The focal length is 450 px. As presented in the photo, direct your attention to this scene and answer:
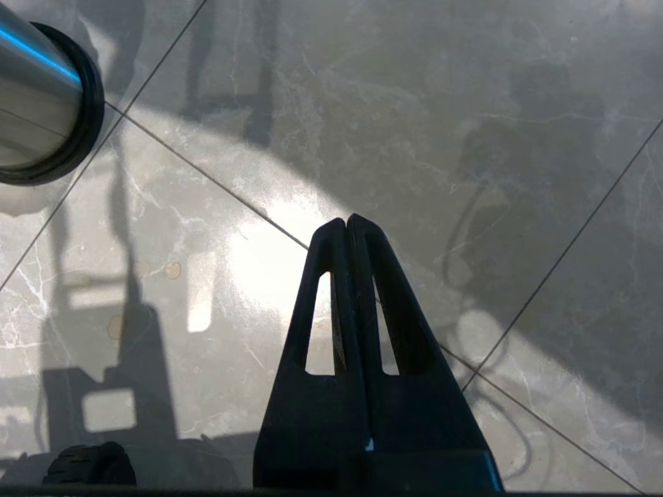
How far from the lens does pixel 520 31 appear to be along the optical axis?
23.70 inches

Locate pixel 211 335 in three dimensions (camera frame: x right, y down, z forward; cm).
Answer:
(-16.3, 11.8, 60.2)

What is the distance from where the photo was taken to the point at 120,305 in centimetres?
60.4

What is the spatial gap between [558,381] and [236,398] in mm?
424

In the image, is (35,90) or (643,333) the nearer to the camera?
(35,90)

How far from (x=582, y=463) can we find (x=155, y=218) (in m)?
0.650

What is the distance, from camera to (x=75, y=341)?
603 millimetres

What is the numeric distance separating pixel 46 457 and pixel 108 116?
18.90 inches

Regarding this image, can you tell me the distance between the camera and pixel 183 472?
23.53 inches

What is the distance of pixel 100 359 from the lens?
0.603 m

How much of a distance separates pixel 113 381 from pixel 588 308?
2.101ft

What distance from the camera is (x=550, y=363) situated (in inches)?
23.32

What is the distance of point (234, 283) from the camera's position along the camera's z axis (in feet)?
1.977

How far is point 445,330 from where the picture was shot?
593 millimetres

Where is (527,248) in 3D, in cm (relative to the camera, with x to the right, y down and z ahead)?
(25.5, 0.1, 59.5)

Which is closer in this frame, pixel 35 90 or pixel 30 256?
pixel 35 90

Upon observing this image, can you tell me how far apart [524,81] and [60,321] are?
0.705 metres

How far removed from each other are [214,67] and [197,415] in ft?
1.554

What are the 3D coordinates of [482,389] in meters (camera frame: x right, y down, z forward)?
(0.196, 0.183, 0.590)

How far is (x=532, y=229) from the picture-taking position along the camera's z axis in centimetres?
59.6

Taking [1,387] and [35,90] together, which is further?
[1,387]
